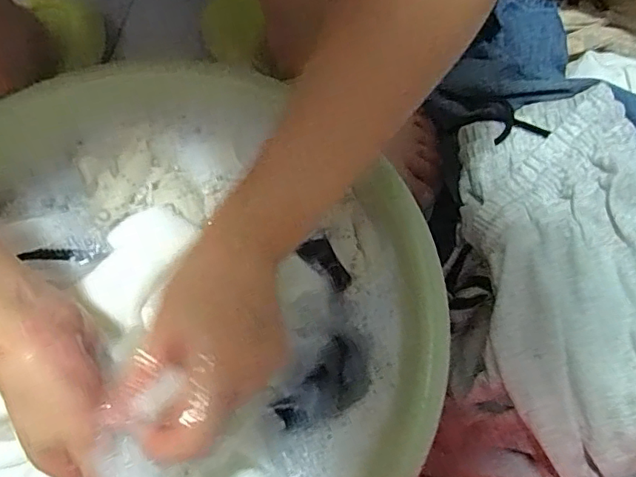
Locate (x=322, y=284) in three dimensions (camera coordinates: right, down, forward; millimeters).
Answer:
(4, 35, 397)

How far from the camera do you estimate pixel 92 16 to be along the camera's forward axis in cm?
57.8

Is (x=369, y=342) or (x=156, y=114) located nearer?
(x=369, y=342)

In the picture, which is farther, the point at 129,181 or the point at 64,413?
the point at 129,181

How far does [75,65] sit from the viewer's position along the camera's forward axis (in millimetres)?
555

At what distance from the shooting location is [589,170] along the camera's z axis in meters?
0.38

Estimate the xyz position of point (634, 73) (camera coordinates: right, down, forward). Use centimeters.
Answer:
(25.6, -13.3, 42.2)

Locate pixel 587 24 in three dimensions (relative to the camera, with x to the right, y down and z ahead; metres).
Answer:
(0.241, -0.190, 0.473)

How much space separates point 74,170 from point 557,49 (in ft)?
1.33

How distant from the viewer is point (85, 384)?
0.924 ft

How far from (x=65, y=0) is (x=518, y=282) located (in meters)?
0.51

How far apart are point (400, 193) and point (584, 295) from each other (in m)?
0.14

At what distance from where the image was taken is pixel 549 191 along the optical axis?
379 mm

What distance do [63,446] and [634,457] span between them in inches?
13.89

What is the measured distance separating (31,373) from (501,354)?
0.28m

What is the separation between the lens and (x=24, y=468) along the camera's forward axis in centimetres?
36.0

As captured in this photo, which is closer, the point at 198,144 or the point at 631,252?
the point at 631,252

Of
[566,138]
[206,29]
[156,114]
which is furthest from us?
[206,29]

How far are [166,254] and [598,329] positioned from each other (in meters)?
0.30

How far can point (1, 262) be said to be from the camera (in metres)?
0.29

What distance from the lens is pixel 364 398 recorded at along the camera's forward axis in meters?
0.38

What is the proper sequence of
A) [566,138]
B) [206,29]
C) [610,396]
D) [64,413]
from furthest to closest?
1. [206,29]
2. [566,138]
3. [610,396]
4. [64,413]

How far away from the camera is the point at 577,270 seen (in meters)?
0.36
